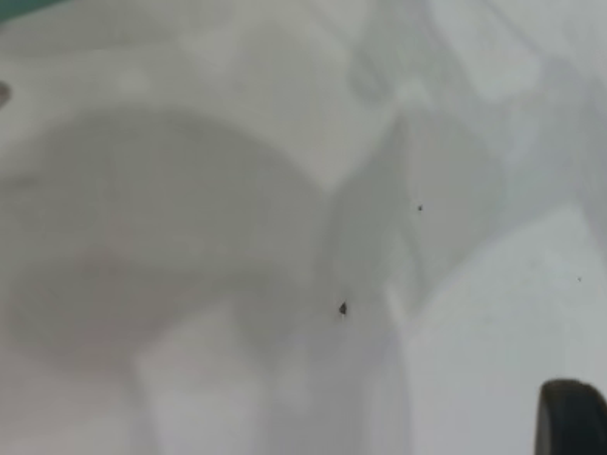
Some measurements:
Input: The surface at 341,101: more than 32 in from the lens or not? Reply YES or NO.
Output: NO
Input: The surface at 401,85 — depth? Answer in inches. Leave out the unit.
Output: 16.1
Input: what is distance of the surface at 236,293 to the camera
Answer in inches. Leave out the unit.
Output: 12.7
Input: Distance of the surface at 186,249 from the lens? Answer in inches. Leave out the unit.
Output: 12.3
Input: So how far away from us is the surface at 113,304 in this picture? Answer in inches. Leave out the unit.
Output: 11.4
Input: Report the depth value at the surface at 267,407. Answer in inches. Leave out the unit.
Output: 12.6
